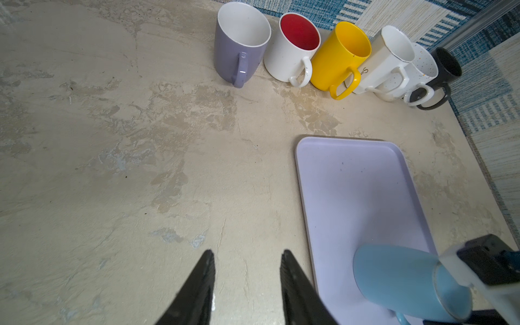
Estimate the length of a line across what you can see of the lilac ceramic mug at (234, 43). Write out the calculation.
Physical span ≈ 7.9 cm
Opposite edges: (215, 36), (263, 54)
Span in the image = √((263 − 215)² + (54 − 36)²) = 51 px
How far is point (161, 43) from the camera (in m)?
0.332
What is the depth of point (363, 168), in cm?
36.9
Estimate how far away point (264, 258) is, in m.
0.265
